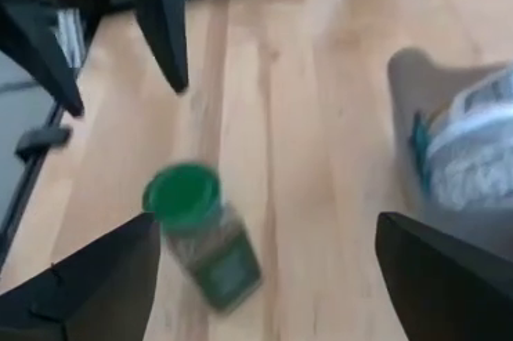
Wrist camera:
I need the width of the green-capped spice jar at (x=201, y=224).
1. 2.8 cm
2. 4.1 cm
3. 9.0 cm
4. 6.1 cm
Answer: 2
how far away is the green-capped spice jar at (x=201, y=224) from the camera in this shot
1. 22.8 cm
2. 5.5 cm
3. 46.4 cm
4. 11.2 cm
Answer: 1
